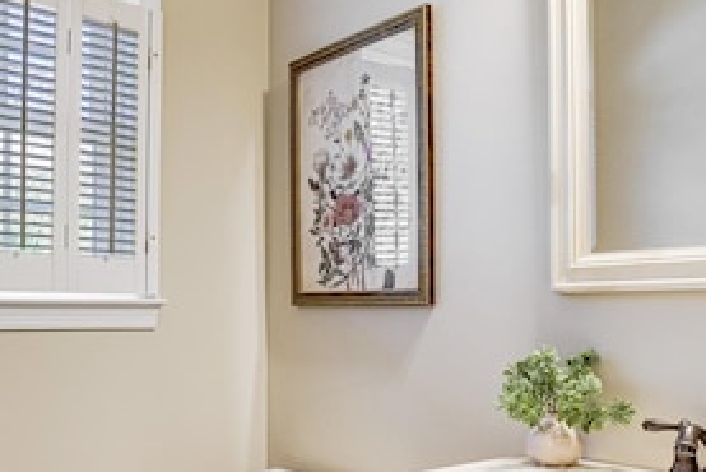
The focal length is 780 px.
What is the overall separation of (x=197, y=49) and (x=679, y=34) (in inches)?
51.8

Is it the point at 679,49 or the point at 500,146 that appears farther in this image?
the point at 500,146

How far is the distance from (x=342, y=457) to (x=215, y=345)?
490 millimetres

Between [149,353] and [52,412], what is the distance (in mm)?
287

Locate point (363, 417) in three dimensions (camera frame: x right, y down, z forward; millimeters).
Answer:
(25, 459, 1941)

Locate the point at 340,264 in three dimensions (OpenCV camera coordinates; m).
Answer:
(-0.03, 0.08, 2.02)

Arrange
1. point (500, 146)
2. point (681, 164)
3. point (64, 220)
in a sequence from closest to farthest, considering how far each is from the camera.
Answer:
point (681, 164)
point (500, 146)
point (64, 220)

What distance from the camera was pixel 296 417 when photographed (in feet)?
7.11

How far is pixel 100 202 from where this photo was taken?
6.58 feet

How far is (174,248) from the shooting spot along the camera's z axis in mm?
2130

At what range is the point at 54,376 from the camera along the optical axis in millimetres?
1896

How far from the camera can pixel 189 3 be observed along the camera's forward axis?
2.23 meters

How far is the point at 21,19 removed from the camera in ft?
6.25

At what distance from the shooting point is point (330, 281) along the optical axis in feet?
6.73

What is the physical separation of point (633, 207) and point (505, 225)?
0.92 ft

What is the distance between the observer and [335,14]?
2125mm

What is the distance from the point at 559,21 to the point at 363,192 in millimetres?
647

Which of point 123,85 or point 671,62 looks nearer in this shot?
point 671,62

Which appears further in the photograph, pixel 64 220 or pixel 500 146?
pixel 64 220

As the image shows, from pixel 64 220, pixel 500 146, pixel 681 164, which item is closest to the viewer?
pixel 681 164

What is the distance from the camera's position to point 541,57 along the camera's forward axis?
1.57 metres

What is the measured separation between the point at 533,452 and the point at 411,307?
520 mm

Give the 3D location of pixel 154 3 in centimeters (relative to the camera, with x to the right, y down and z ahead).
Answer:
(-53, -61, 214)
